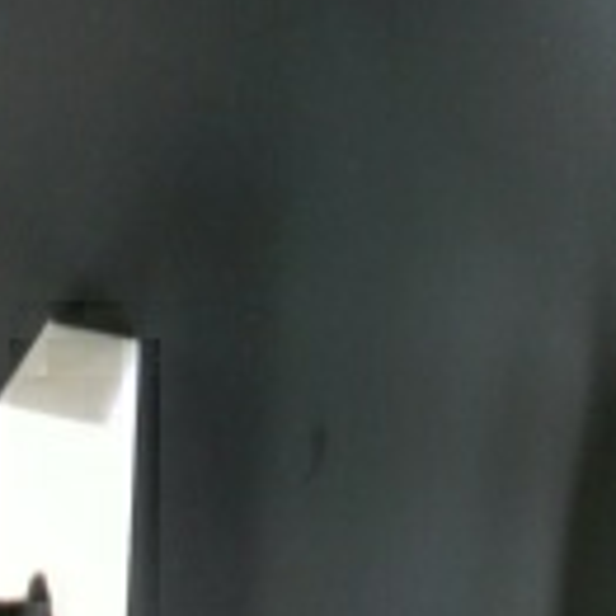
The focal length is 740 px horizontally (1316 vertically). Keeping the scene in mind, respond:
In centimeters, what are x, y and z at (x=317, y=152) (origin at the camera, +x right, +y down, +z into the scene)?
(0.2, -1.9, 16.4)

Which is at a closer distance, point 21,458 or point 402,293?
point 21,458

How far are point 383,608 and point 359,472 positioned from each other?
0.021 meters

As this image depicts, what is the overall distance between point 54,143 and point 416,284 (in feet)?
0.272

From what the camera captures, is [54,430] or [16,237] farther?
[16,237]

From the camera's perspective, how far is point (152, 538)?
0.586 feet

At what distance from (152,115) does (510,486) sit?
96mm

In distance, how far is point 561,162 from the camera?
0.164 m

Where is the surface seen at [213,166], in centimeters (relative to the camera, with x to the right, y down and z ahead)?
(-2.1, -1.8, 16.5)

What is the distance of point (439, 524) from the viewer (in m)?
0.178

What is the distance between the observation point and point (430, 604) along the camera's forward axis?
0.181 m

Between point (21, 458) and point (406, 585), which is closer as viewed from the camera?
point (21, 458)

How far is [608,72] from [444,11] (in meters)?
0.037

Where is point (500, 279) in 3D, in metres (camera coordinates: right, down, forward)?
(0.044, -0.004, 0.168)

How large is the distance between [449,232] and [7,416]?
0.310 feet

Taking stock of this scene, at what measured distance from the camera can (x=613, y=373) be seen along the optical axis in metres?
0.172

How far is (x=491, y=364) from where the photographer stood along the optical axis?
17.2cm

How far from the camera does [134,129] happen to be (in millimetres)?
164

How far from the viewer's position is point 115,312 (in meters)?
0.170

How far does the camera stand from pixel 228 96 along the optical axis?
0.533 feet

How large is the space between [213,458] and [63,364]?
0.121 ft
